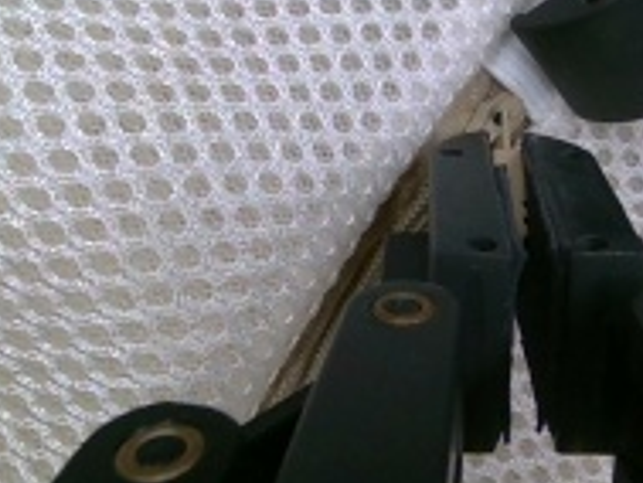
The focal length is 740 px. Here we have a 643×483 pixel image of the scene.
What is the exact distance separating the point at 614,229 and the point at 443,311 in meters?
0.021

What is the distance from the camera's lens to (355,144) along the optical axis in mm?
119

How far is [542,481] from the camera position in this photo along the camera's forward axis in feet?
0.369

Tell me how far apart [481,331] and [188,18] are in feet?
0.242

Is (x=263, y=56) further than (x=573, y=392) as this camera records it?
Yes

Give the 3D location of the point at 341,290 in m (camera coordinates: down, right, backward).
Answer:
(0.008, 0.004, -0.119)

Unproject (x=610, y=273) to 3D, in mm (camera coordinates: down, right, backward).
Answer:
(3, 29, -70)

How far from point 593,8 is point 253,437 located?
0.072 meters

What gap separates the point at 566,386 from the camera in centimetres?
7.4

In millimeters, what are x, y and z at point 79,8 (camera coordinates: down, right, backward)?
(-36, -36, -120)

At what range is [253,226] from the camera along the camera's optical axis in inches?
4.63

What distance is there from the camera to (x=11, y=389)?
0.372 feet

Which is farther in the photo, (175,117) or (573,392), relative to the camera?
(175,117)

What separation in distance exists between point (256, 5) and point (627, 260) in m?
0.076

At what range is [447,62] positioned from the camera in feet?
0.382

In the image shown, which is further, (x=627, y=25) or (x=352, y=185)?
(x=352, y=185)

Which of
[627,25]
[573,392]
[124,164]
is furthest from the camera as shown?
[124,164]

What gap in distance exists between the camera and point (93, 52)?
11.9cm

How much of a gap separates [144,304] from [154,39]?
41 millimetres

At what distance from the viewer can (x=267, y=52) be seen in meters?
0.119

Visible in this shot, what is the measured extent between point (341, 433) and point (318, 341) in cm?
6.2

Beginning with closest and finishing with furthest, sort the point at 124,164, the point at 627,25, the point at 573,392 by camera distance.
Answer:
the point at 573,392, the point at 627,25, the point at 124,164

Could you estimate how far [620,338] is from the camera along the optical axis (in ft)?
0.231
